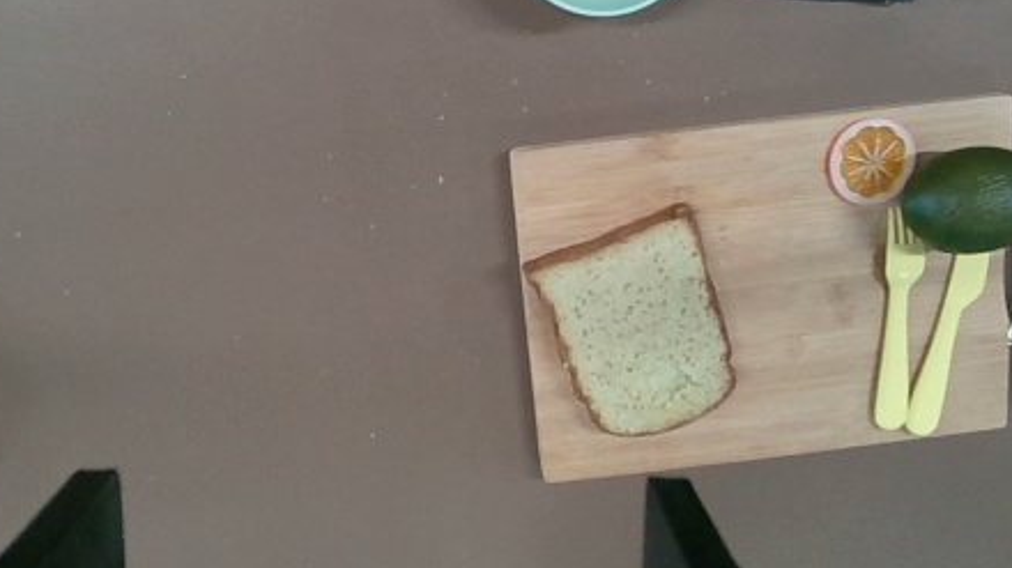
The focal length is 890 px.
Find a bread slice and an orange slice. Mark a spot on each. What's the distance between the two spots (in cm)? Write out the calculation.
Bread slice: pixel (631, 297), depth ≈ 57.1 cm
Orange slice: pixel (870, 157), depth ≈ 57.3 cm
Difference in the image plane ≈ 18.0 cm
Depth difference = 57.3 − 57.1 = 0.2 cm
Distance = √(difference in the image plane² + depth difference²) = √(18.0² + 0.2²) = 18.0 cm
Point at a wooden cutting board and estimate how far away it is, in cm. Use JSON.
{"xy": [794, 251], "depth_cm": 59.0}
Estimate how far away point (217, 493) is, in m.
0.636
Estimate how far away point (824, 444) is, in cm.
62.0
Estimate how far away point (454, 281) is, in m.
0.607
